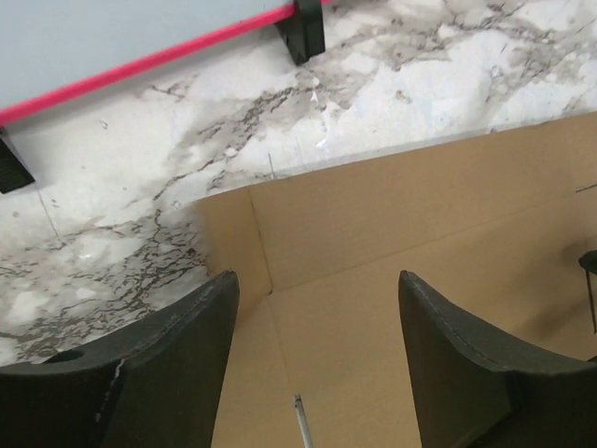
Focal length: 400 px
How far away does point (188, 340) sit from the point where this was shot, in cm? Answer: 9.9
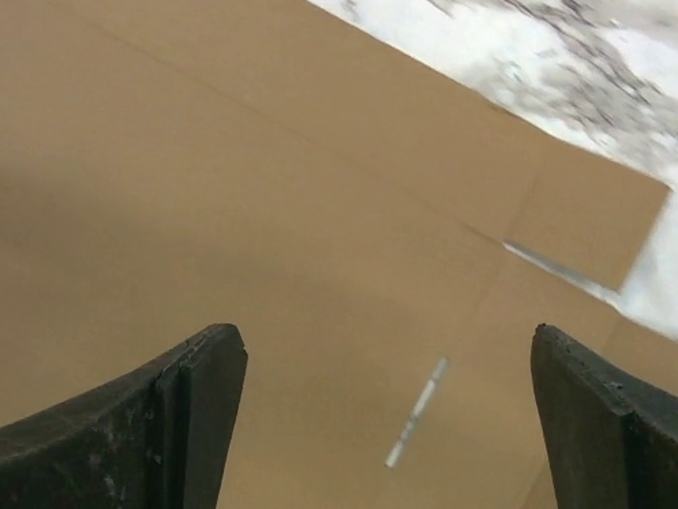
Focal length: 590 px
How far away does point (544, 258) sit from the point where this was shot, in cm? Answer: 28.2
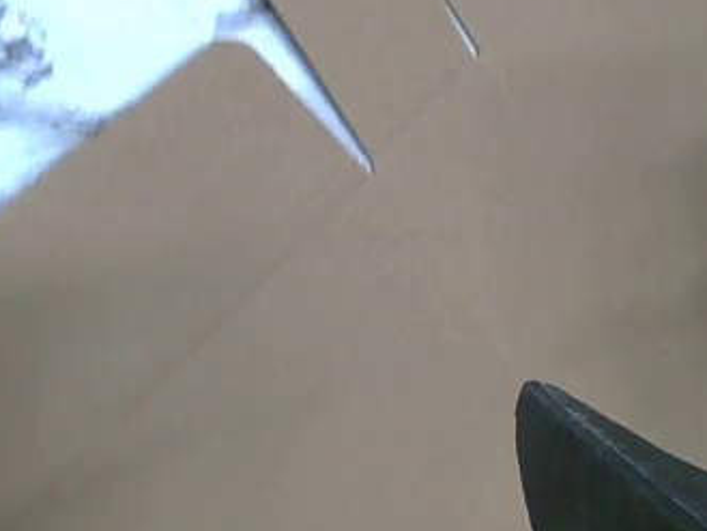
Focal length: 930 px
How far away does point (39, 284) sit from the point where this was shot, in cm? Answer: 21.8
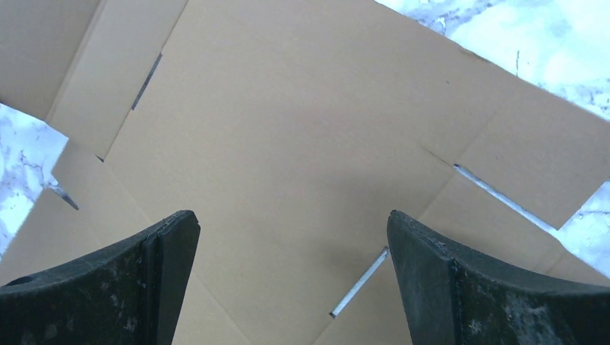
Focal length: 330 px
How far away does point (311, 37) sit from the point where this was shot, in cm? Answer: 24.2
